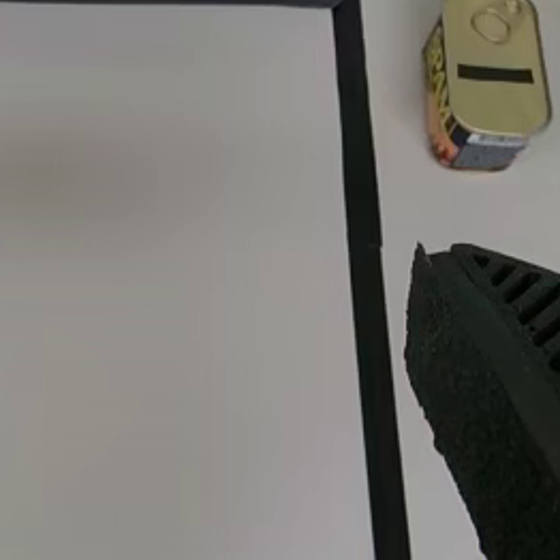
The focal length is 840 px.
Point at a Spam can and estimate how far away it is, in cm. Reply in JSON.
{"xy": [481, 56], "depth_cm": 47.5}
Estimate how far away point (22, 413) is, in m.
0.432
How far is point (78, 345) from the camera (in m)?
0.448
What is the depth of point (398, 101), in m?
0.516
